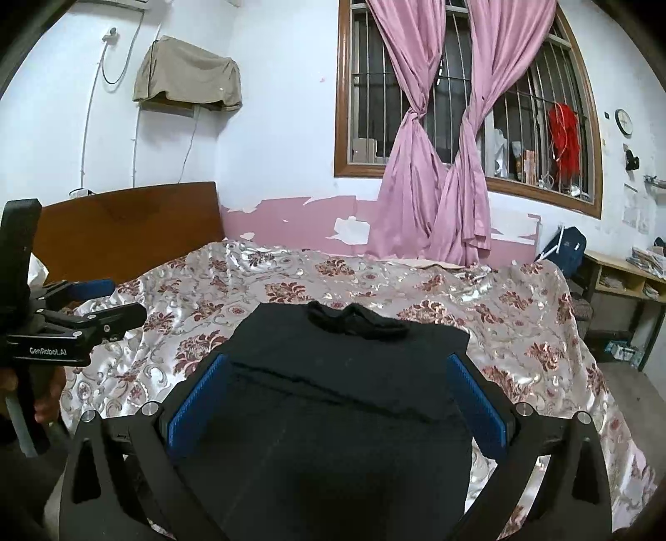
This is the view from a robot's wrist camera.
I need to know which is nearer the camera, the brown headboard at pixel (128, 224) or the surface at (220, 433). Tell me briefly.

The surface at (220, 433) sits closer.

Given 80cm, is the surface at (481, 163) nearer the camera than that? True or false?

false

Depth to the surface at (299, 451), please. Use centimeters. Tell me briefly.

About 30.2cm.

